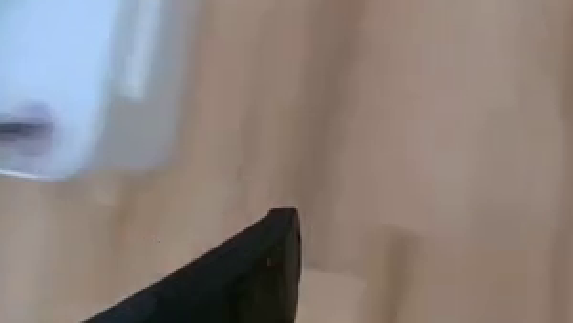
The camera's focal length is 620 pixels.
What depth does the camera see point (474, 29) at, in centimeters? Its depth is about 31.0 centimeters.
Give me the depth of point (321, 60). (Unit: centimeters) Somewhere near 33.4 centimeters.
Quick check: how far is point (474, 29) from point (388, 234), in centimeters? I'd say 11.6 centimeters.
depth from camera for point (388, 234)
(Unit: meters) Estimated at 0.313 meters.
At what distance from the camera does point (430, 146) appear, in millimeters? 311 millimeters from the camera.
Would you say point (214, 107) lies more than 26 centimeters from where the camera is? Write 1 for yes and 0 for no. 1
